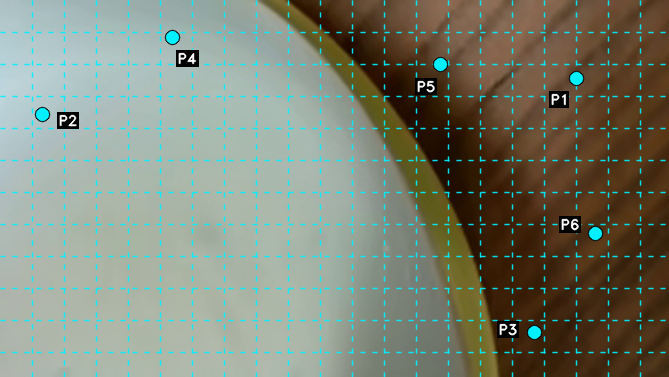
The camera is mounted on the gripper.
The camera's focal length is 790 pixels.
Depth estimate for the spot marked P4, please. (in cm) approximately 16 cm
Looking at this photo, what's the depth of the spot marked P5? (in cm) approximately 15 cm
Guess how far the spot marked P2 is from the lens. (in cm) approximately 18 cm
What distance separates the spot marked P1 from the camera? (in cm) approximately 14 cm
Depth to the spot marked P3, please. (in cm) approximately 15 cm
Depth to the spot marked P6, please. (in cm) approximately 14 cm
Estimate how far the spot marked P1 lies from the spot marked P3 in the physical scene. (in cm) approximately 5 cm
